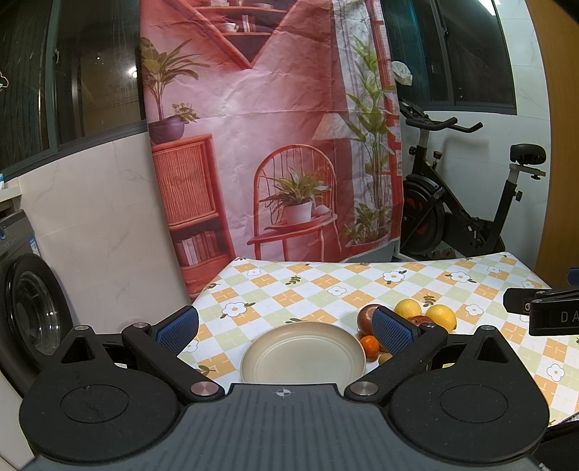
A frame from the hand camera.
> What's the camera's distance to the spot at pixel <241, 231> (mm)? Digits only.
1038
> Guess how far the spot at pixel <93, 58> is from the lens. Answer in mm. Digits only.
850
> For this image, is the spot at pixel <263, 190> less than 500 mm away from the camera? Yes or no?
no
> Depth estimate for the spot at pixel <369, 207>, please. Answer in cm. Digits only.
135.3
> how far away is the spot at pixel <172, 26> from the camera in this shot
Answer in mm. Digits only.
663
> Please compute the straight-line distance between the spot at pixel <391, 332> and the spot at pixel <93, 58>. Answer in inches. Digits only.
61.9
